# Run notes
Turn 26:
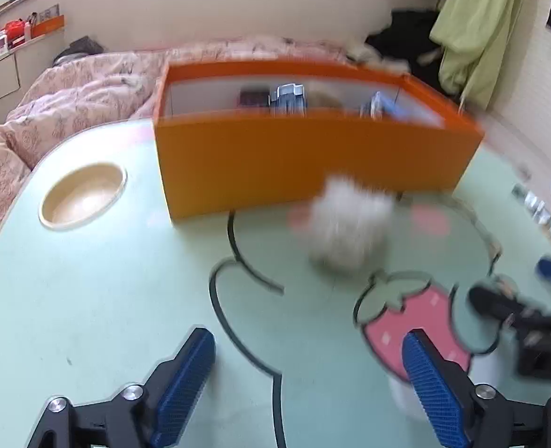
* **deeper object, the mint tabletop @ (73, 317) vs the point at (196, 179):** the point at (196, 179)
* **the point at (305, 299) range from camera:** 0.125 m
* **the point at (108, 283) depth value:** 0.121 m
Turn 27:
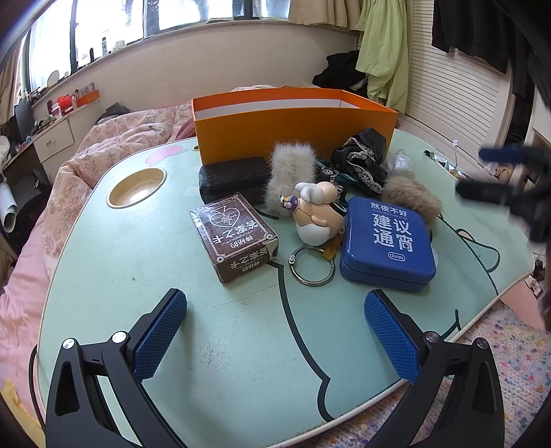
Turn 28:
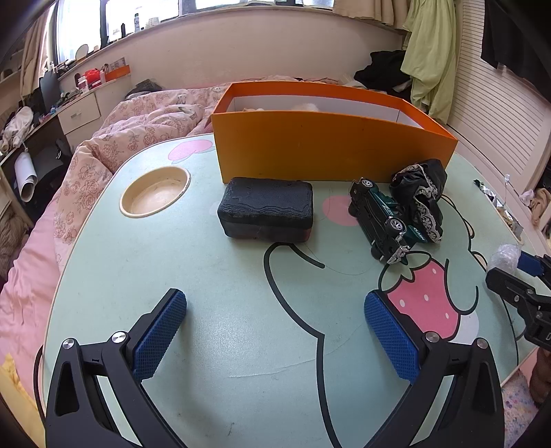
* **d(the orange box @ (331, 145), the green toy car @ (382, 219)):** 0.073 m
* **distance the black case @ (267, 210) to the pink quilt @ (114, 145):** 0.470 m
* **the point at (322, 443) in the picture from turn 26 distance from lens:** 0.079 m
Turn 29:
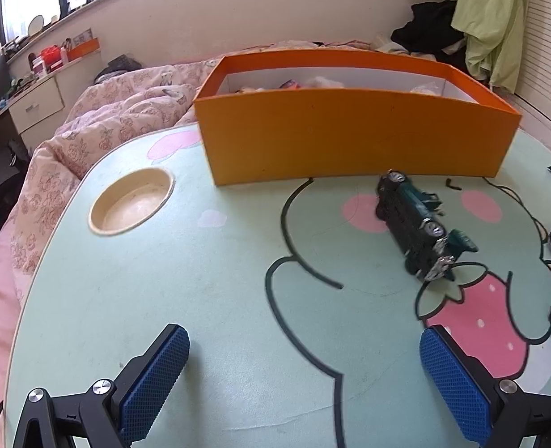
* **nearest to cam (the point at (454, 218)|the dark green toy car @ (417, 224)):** the dark green toy car @ (417, 224)
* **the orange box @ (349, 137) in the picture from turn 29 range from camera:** 0.164 m
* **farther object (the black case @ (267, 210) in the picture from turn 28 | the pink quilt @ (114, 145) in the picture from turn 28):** the pink quilt
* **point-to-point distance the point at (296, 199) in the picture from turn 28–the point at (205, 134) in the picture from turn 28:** 0.208 m
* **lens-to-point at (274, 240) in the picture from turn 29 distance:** 0.153 m
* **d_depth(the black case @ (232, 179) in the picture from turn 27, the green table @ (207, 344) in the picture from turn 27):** 0.058 m
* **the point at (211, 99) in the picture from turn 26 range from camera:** 0.234 m
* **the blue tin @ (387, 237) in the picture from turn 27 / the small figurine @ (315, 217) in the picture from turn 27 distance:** 0.048 m
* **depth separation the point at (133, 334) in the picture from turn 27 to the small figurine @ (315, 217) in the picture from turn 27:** 0.061 m
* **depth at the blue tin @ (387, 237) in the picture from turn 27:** 0.119 m
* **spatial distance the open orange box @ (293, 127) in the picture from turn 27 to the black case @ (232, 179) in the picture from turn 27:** 0.082 m
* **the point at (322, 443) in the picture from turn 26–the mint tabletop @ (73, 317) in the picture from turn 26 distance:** 0.119 m
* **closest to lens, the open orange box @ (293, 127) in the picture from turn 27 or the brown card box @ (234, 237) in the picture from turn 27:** the brown card box
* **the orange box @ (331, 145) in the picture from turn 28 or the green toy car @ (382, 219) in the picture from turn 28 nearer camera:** the green toy car
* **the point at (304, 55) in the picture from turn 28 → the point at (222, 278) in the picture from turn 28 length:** 1.415 m
